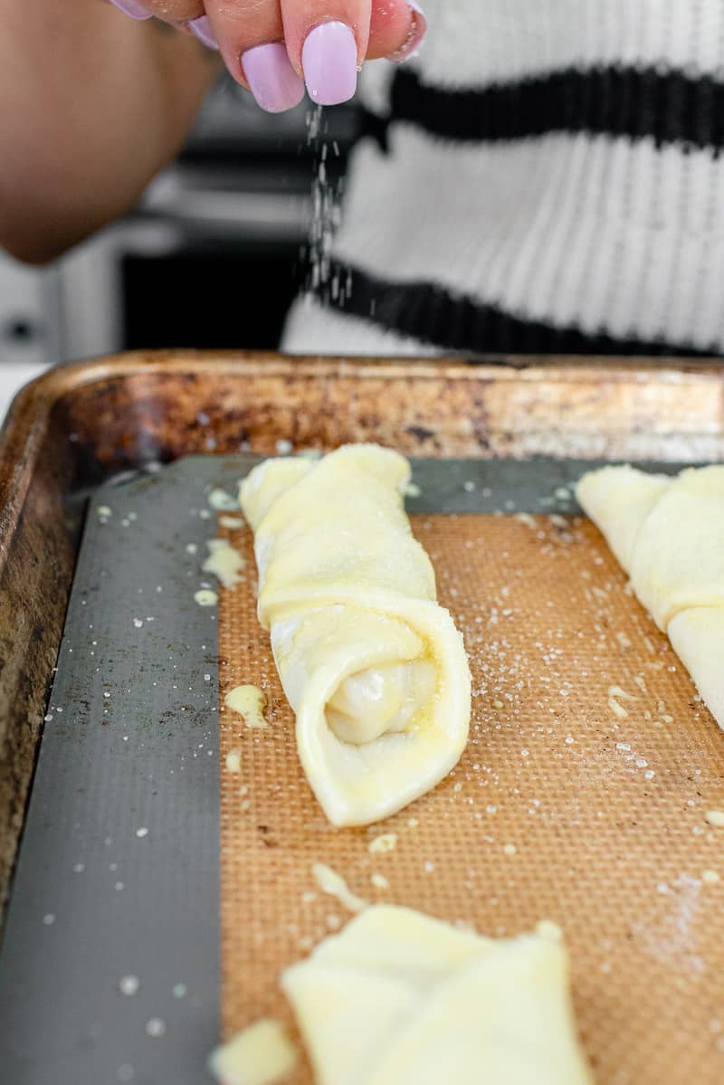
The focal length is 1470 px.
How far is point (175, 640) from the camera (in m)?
0.35
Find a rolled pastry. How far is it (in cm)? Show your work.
Position in the image: (357, 631)
Edge pixels: (315, 461), (396, 810)
Apparent span = sqrt((396 - 315)^2 + (810 - 461)^2) = 358 px
Physical span ≈ 8.0 cm
Distance = focal length * physical span / apparent span = 1470 * 8.0 / 358 = 32.8 cm
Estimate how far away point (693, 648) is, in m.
0.34
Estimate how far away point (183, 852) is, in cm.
29.7
